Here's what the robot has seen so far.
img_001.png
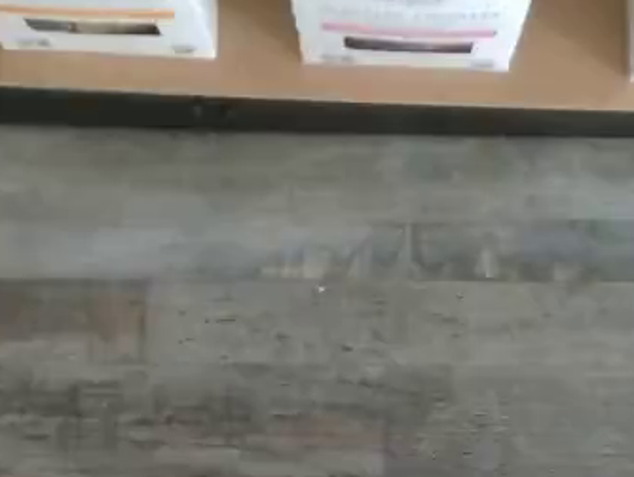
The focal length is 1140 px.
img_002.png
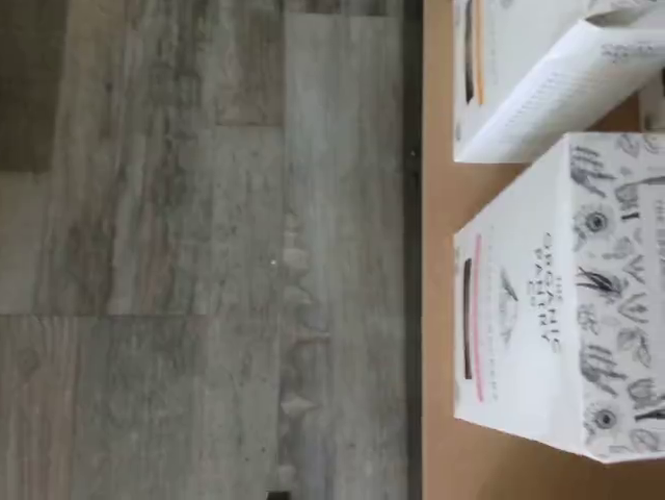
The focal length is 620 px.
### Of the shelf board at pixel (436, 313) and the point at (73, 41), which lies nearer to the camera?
shelf board at pixel (436, 313)

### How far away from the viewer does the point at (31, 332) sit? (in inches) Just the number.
17.7

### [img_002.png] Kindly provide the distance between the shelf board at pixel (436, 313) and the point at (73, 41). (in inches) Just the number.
13.8

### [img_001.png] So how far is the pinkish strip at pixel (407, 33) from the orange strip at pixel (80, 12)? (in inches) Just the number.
6.7

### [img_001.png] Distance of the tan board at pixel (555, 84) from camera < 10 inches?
No

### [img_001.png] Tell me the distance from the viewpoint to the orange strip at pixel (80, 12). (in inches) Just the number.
24.6

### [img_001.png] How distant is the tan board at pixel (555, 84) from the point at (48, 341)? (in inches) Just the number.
13.6

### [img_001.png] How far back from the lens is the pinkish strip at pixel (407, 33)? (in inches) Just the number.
24.2

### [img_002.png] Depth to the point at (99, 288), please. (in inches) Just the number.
18.1

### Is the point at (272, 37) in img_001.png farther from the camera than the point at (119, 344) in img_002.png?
Yes

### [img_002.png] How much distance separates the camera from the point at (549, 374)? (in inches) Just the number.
9.8

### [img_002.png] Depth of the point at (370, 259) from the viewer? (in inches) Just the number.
19.0

